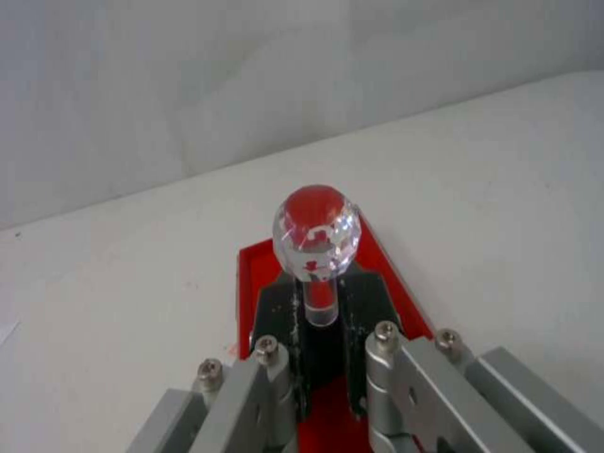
the spot at pixel (319,65) range from camera - 336 mm
the spot at pixel (173,356) range from camera - 179 mm
the spot at pixel (111,435) range from camera - 152 mm
the spot at pixel (151,101) range from camera - 350 mm
